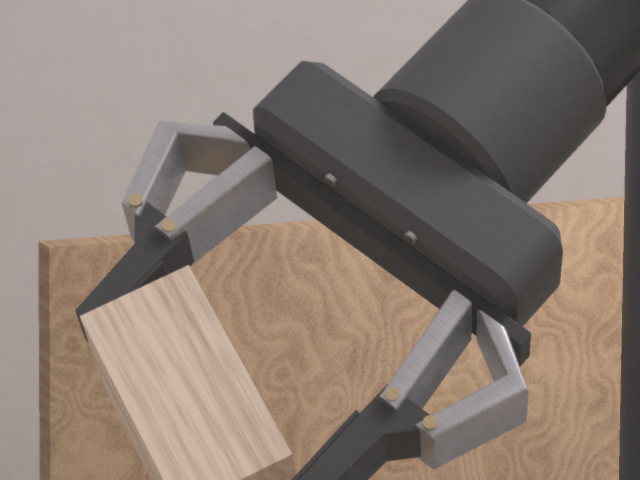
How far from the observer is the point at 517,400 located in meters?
0.648

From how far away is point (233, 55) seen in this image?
3.721m

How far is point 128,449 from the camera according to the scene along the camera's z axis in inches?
51.32

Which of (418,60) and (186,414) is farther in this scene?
(418,60)

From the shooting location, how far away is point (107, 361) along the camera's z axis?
2.108 feet

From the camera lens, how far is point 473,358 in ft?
4.617

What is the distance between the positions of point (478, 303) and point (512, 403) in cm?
3.7

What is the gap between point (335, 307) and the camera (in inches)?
53.19

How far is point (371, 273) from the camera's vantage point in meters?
1.358

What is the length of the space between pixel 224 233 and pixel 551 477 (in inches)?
31.30

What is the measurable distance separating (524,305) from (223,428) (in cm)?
10.9

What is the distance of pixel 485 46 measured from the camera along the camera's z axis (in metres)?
0.686

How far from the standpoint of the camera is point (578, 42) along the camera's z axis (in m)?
0.693

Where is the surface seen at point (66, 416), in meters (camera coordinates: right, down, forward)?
(-0.155, 0.108, 1.280)

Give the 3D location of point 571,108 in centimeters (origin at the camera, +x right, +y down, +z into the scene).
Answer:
(8.3, -4.3, 69.1)

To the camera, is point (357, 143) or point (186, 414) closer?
point (186, 414)

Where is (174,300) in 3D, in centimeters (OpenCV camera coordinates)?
(-4.5, 1.9, 65.1)

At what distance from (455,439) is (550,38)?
138mm

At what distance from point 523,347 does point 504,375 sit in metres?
0.015

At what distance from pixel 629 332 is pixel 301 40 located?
9.162ft
